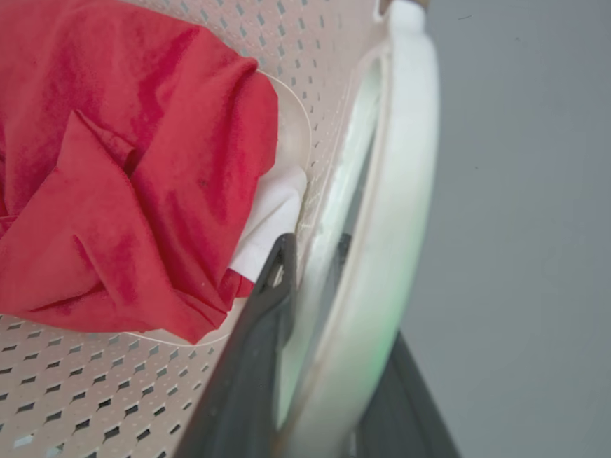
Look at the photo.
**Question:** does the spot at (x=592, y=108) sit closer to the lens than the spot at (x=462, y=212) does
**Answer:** No

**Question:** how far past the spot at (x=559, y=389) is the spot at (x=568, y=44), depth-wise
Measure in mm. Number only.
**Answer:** 90

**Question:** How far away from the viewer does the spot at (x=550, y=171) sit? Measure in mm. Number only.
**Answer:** 444

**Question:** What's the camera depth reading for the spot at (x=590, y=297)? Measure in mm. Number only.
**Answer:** 399

